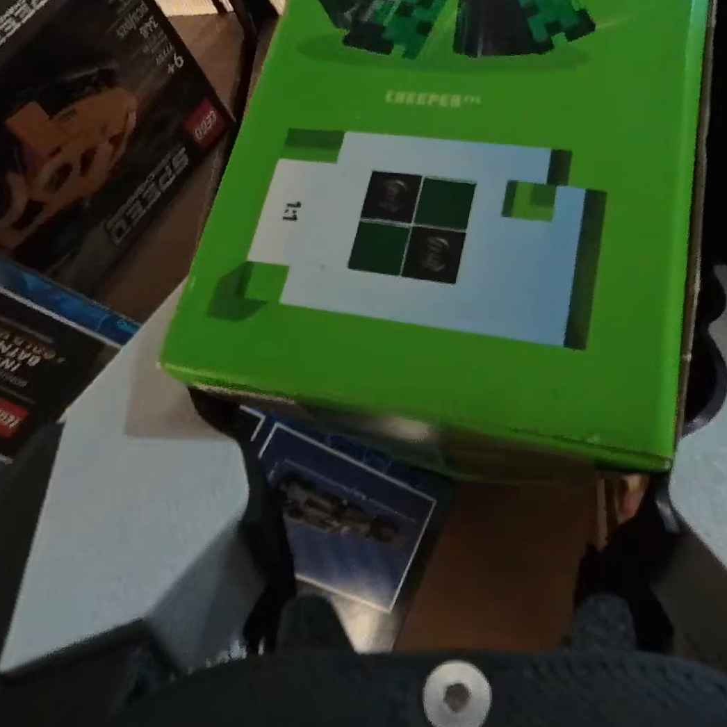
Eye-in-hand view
<question>Pixel (238, 618) — depth (centimeters)? Return JSON.</question>
<answer>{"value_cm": 7.9}</answer>
<question>Depth comparison between pixel (602, 125) and pixel (174, 410): which is farther? Return JSON.</question>
<answer>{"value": "pixel (174, 410)"}</answer>
<question>Estimate the distance between the camera and pixel (266, 278). Measure in centimeters. Return JSON.</question>
<answer>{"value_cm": 8.4}</answer>
<question>What distance is pixel (404, 30) from the camera at (centimeters)? Return JSON.</question>
<answer>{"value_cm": 8.6}</answer>
